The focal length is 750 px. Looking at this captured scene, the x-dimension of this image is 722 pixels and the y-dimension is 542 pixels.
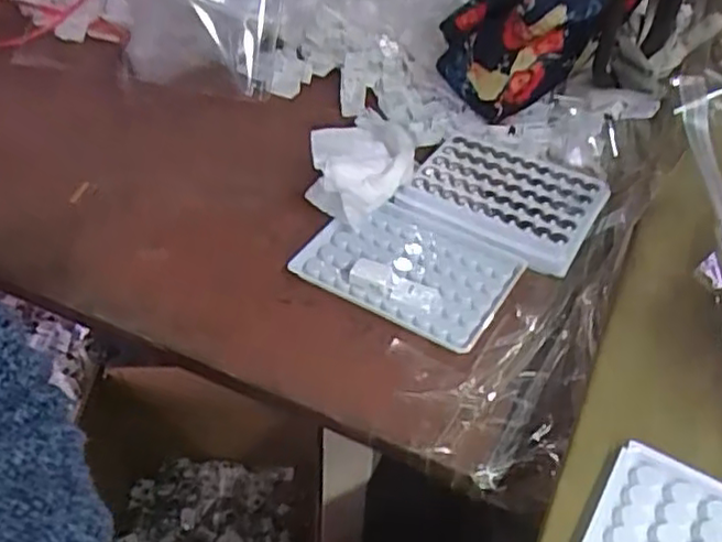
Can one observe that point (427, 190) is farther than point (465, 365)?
Yes

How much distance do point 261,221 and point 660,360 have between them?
269mm

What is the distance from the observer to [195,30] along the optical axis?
2.124 ft

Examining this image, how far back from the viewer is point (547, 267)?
0.468 m

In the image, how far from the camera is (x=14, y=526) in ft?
0.881

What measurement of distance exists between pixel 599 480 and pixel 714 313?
12.8 centimetres

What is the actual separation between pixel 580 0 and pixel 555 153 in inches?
4.74

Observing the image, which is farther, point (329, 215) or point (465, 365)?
point (329, 215)

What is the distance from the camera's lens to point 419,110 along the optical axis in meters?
0.599

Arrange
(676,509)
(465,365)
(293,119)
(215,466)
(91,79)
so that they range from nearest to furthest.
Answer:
(676,509)
(465,365)
(293,119)
(91,79)
(215,466)

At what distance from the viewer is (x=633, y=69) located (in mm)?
581

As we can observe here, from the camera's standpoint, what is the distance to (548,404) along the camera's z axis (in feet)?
1.330

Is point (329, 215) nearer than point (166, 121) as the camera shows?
Yes

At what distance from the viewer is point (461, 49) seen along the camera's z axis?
54.9cm

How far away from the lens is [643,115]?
57.1 centimetres

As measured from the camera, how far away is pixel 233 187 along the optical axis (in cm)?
52.8

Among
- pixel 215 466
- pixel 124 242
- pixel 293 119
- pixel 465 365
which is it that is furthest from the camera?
pixel 215 466

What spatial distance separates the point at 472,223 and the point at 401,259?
5.6cm

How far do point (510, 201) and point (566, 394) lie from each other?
0.147m

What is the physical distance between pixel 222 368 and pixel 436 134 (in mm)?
257

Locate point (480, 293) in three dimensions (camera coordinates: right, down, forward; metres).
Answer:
(0.074, 0.014, 0.461)

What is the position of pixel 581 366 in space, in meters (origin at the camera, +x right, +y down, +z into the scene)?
(0.127, 0.055, 0.423)

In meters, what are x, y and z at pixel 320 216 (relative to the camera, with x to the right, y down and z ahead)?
(-0.027, -0.036, 0.500)
